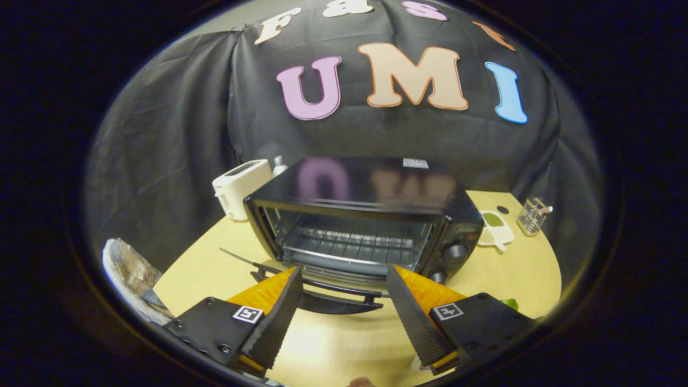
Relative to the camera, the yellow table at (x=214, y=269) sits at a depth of 33.8 centimeters.
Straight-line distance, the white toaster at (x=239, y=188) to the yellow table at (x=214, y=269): 29.4 centimeters.
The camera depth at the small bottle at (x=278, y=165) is 49.3 centimeters.
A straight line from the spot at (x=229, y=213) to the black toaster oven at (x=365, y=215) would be 50.7 centimeters long.
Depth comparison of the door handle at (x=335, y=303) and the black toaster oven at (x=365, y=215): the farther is the black toaster oven.
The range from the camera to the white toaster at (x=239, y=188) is 48.0 centimeters.
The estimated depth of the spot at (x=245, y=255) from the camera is 38.3 centimeters.
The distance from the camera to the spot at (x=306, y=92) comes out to 56.6 centimeters.
